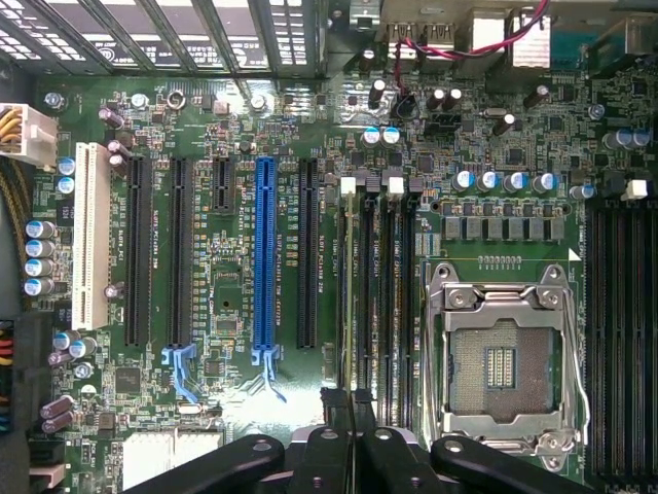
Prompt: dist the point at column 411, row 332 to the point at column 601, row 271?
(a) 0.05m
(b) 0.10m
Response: b

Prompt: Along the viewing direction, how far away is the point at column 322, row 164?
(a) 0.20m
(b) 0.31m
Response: a

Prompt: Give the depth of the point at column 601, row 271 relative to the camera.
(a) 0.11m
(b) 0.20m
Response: b

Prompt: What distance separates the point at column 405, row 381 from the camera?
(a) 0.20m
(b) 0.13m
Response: a

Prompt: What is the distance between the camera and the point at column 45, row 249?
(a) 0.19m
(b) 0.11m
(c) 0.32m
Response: a

